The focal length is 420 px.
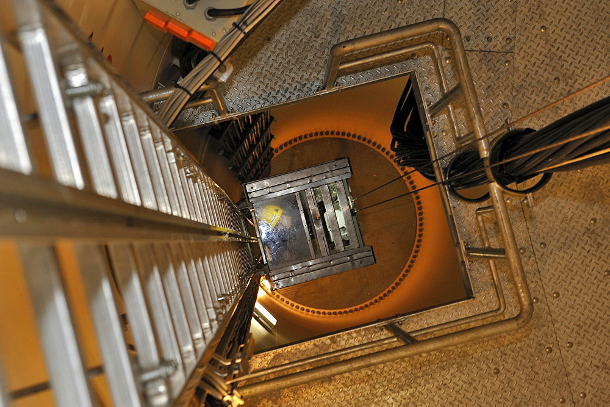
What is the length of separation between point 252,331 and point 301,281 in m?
0.70

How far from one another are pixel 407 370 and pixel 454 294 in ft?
4.01

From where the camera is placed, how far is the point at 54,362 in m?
0.73

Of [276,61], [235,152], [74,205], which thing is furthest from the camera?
[235,152]

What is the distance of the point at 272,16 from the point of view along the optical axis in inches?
117

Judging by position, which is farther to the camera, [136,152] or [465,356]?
[465,356]

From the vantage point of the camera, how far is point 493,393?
2990 millimetres

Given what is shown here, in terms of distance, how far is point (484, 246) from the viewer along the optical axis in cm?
312

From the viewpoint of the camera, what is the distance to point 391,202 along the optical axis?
4445 millimetres

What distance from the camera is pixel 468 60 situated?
3115 millimetres

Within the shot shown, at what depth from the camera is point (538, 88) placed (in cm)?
307

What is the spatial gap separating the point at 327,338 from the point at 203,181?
60.5 inches

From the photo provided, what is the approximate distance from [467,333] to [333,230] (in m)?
2.00

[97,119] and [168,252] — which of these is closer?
[97,119]

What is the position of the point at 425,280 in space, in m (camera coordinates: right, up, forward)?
(1.20, -0.77, 4.22)

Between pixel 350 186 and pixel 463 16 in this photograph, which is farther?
pixel 350 186

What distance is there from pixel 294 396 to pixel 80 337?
96.7 inches

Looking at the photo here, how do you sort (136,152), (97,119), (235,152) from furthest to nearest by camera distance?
1. (235,152)
2. (136,152)
3. (97,119)

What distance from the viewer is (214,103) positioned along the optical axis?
2754 mm

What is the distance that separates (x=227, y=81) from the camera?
296cm

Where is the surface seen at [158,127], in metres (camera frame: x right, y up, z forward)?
(-0.52, 0.27, 1.50)

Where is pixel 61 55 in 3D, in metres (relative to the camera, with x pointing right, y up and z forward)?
(-0.54, 0.33, 0.93)

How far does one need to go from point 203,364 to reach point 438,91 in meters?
2.62
